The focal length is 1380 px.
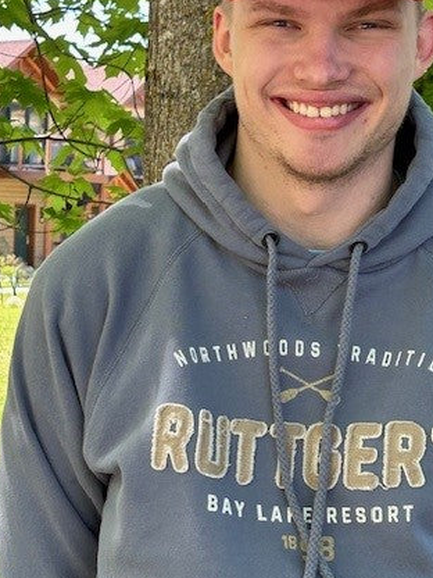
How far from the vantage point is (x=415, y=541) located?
7.22 feet

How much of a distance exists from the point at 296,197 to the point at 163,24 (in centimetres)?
132

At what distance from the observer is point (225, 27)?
8.01ft

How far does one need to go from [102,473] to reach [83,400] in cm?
13

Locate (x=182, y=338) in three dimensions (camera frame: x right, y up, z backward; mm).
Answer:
(-56, -81, -2281)

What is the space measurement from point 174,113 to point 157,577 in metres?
1.58

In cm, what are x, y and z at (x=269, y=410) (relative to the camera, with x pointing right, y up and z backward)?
(9, -20, -226)

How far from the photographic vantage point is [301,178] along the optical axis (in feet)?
7.59

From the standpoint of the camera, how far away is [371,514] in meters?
2.22

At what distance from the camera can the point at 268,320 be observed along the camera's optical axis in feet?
7.38

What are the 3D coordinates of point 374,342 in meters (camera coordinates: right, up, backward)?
(0.26, -0.09, -2.28)

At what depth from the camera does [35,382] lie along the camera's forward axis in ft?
7.85

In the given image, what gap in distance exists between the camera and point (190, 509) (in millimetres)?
2191

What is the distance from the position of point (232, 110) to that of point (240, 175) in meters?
0.17

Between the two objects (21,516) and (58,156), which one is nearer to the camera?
(21,516)

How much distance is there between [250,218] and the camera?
7.62ft

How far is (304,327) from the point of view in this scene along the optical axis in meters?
2.30

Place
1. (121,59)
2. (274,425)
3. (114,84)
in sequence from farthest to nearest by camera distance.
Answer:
(114,84), (121,59), (274,425)

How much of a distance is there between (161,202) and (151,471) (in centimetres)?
50

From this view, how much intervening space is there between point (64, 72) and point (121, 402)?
3.62 metres

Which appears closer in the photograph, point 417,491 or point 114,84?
point 417,491

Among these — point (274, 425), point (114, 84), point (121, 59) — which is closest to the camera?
point (274, 425)

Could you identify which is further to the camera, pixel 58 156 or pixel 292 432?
pixel 58 156
